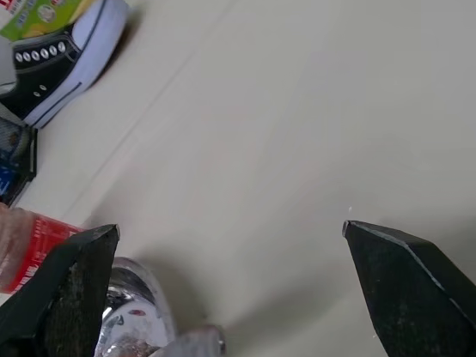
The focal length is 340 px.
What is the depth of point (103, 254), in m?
0.090
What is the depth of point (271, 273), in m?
0.140
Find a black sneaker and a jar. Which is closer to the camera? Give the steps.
Black sneaker: pixel (58, 63), depth: about 41.6 cm
Jar: pixel (7, 244), depth: about 20.8 cm
Compare the depths: 20.8 < 41.6
Closer to the camera: jar
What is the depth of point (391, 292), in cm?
7.7
